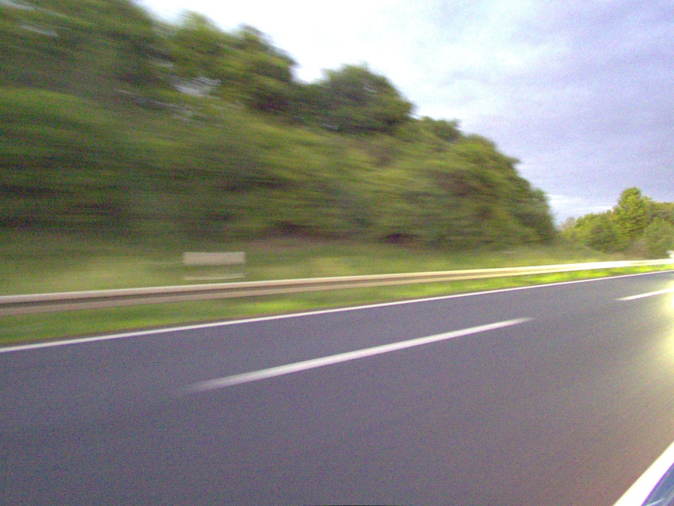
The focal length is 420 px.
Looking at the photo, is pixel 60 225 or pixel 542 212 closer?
pixel 60 225

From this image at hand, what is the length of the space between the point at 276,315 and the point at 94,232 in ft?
23.8

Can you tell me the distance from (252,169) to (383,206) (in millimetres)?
6640

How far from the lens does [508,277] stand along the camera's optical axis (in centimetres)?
1790

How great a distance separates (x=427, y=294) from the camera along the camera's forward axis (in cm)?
1281

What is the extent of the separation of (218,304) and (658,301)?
38.9ft

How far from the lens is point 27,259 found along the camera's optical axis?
36.1 ft

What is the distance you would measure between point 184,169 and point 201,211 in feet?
6.76

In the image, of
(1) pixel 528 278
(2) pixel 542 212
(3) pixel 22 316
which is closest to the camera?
(3) pixel 22 316

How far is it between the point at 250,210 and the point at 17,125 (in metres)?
7.07

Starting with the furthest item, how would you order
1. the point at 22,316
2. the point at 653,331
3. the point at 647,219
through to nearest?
the point at 647,219, the point at 22,316, the point at 653,331

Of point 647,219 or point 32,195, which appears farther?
point 647,219

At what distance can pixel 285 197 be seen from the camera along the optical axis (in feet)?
53.9

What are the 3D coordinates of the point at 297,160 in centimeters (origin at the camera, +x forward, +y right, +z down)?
(1712, -161, -362)

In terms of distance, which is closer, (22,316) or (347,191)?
(22,316)

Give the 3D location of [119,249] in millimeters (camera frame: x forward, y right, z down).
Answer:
(12624, -6360, -89)

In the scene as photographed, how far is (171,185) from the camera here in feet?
48.1

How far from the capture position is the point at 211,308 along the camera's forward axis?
32.2 feet

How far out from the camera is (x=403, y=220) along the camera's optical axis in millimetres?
19548

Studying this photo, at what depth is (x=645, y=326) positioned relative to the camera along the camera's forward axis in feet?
25.3

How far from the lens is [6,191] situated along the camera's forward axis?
11.5 meters

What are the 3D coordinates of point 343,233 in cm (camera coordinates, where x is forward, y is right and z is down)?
(1858, 30, -83)

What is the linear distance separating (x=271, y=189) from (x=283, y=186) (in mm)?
768
